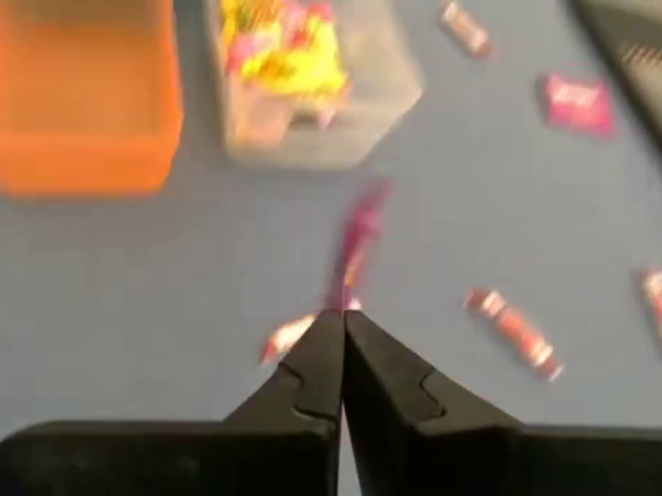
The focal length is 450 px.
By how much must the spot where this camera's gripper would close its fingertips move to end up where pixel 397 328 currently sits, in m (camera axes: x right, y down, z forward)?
(0.044, 0.039, 0.215)

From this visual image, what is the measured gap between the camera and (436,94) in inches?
18.27

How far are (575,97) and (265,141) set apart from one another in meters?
0.41

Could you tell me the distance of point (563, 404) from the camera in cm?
34.2

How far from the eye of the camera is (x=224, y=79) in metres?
0.34

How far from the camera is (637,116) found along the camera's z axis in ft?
1.87

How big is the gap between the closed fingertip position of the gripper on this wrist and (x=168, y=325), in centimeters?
19.4

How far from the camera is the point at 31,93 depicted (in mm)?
311

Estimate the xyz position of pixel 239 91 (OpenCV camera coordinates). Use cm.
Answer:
(-6.0, -10.2, 28.8)

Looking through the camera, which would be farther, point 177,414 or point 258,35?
point 258,35

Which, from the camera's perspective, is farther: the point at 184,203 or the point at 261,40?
the point at 261,40

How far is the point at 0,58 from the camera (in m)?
0.30

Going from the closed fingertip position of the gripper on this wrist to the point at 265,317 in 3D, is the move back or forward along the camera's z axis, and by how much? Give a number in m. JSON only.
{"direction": "forward", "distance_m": 0.185}

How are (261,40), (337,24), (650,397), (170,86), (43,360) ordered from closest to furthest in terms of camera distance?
(43,360), (170,86), (261,40), (650,397), (337,24)

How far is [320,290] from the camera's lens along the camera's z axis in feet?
1.04

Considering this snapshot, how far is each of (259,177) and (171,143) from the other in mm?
91

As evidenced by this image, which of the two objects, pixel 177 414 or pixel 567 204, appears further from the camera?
pixel 567 204

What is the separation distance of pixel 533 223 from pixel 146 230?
335 mm

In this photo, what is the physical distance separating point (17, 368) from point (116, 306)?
0.06 m

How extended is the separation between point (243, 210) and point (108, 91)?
5.60 inches

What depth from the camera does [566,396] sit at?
34.6 centimetres

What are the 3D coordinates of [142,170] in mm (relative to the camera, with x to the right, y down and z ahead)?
(-121, -50, 278)

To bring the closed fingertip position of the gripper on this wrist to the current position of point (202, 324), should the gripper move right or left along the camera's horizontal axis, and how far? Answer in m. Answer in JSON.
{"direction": "left", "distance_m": 0.086}

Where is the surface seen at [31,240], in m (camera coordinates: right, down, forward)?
(-0.187, -0.005, 0.265)

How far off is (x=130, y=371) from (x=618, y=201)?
488 millimetres

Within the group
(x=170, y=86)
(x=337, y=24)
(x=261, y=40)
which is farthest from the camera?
(x=337, y=24)

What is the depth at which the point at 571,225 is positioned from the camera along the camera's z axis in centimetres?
43.8
